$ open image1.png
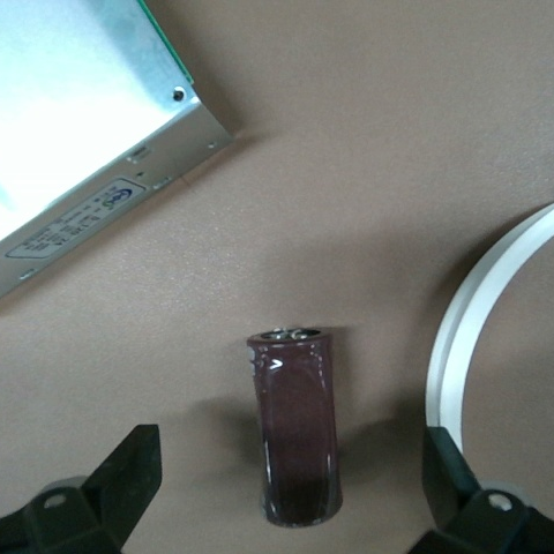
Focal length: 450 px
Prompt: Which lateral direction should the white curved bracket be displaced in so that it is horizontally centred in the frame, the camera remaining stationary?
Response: Left.

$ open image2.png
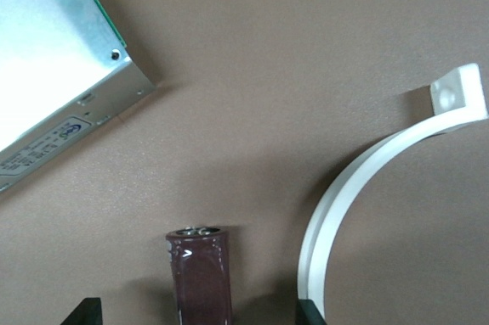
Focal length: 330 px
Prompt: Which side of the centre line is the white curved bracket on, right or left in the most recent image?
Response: Right.

